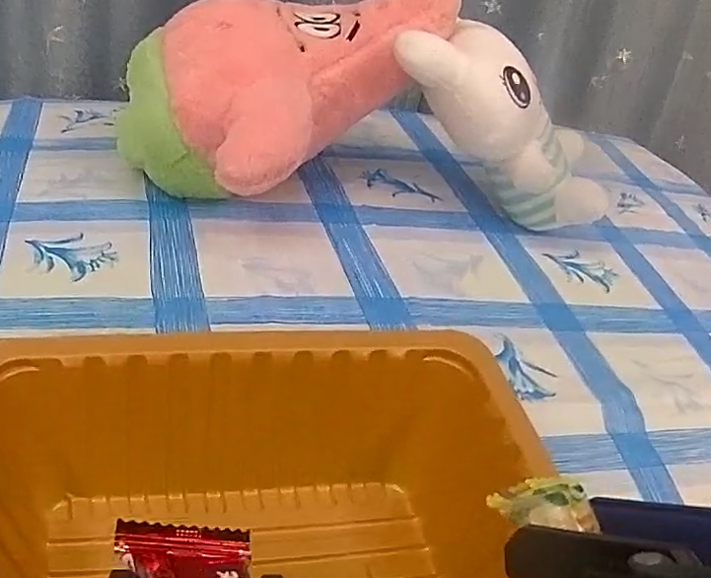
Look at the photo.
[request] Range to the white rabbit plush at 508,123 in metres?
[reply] 0.475
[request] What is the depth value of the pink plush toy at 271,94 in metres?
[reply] 0.436
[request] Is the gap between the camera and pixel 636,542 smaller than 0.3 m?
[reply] Yes.
